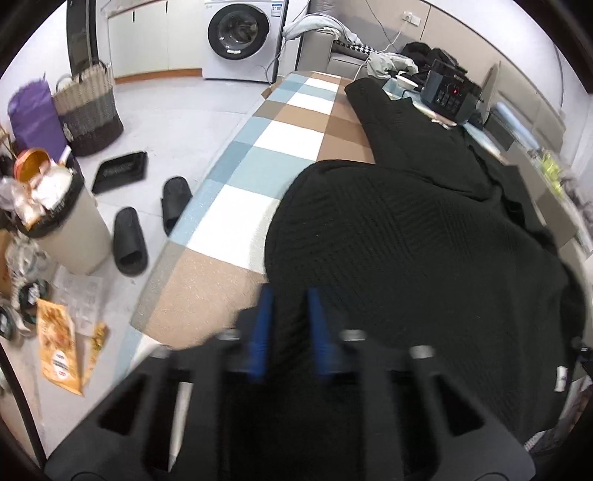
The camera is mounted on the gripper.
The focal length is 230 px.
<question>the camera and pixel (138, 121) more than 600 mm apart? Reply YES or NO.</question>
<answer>YES</answer>
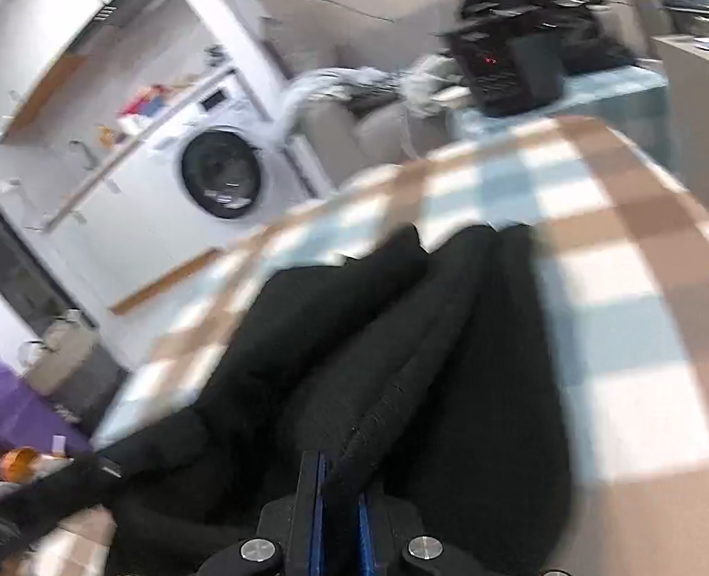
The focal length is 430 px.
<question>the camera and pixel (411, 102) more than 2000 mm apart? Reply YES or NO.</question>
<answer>NO</answer>
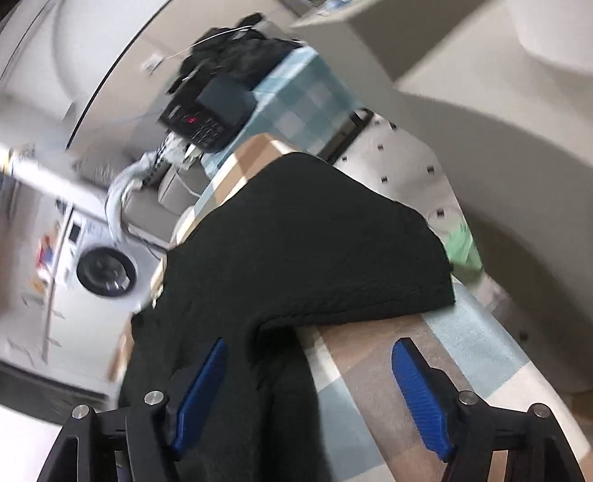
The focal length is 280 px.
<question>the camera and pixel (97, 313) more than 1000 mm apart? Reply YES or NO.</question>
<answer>YES</answer>
